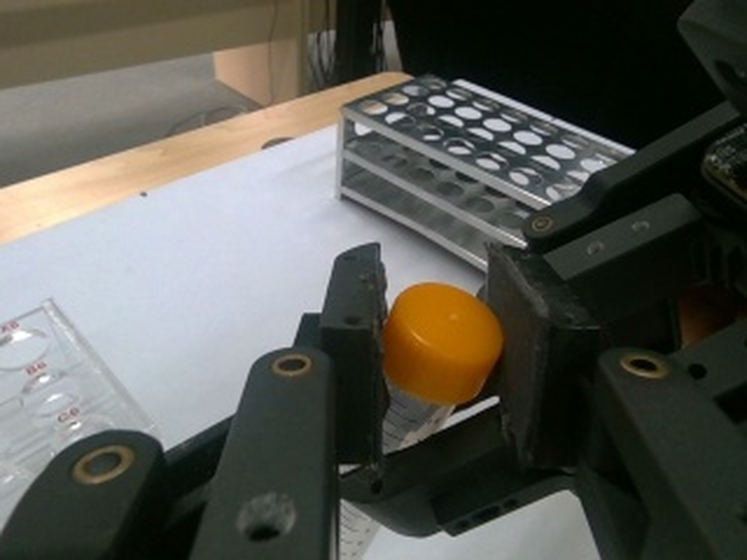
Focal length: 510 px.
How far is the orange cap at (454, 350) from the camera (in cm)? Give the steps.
Actual span: about 2.0 cm
Endpoints: (388, 318), (491, 369)
Span in pixels = sqrt((491 - 388)^2 + (369 - 318)^2) = 115 px
Distance from the camera = focal length * actual span / span in pixels = 510 * 2.0 / 115 = 8.9 cm
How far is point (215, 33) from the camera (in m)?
1.500
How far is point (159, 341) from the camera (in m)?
0.268
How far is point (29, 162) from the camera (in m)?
1.617
